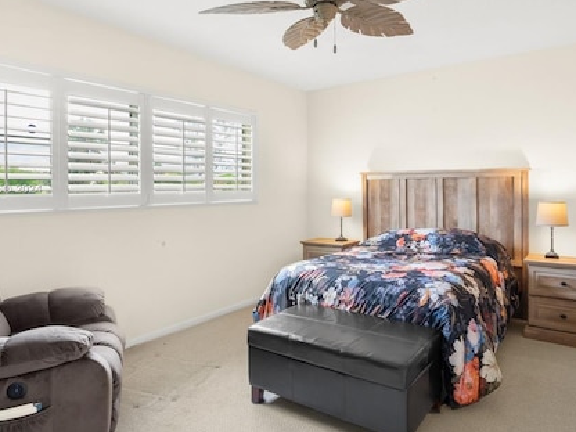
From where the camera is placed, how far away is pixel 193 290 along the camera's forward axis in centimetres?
396

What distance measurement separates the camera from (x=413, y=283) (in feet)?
8.50

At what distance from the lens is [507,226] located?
12.5ft

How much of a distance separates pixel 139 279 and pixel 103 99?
147 centimetres

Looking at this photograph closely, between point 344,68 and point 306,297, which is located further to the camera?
point 344,68

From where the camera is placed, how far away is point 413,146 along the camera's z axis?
4.45m

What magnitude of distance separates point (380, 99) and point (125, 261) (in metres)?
3.20

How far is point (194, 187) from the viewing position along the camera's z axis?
3.94 m

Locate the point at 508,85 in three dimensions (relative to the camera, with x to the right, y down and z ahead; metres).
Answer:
(2.16, -1.28, 3.82)

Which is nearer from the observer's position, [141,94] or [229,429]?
[229,429]

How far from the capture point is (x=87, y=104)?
3.09 meters

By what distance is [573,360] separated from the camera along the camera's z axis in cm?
296

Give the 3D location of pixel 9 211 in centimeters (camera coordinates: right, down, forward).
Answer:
(-180, -4, 274)

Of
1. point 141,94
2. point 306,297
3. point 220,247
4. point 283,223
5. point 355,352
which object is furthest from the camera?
point 283,223

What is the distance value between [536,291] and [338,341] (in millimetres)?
2111

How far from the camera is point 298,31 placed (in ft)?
7.47

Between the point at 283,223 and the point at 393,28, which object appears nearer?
the point at 393,28

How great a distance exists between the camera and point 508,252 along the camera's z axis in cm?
378

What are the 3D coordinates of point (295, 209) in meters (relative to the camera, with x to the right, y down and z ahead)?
(0.11, -0.09, 5.19)

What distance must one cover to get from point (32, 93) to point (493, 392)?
11.8 ft

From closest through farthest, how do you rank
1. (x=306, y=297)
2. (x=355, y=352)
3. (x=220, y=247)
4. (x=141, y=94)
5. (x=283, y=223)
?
(x=355, y=352) → (x=306, y=297) → (x=141, y=94) → (x=220, y=247) → (x=283, y=223)

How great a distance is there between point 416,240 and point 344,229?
4.43ft

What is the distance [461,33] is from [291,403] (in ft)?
10.1
